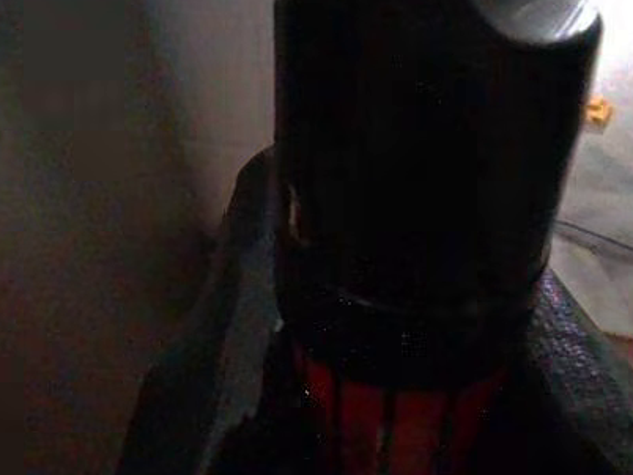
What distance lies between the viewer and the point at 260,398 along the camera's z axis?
60mm

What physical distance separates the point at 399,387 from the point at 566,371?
0.017 metres

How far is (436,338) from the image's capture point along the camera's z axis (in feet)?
0.190

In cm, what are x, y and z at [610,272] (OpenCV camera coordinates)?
(45.9, 5.5, 99.7)

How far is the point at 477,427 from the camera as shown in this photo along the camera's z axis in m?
0.068

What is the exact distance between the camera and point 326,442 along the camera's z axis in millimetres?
68

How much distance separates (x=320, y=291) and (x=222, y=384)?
0.49 inches

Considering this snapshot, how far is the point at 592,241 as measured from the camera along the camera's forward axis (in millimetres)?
1040

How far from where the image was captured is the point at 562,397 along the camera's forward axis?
0.060 metres

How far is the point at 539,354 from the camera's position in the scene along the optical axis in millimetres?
64

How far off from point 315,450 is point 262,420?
1.2 cm

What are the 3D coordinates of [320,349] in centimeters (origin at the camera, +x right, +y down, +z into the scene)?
(0.0, 1.0, 6.1)

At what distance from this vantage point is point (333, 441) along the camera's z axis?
6.7cm

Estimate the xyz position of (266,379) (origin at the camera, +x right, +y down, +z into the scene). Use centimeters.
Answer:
(-0.5, 1.3, 6.2)

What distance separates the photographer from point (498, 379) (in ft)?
0.213
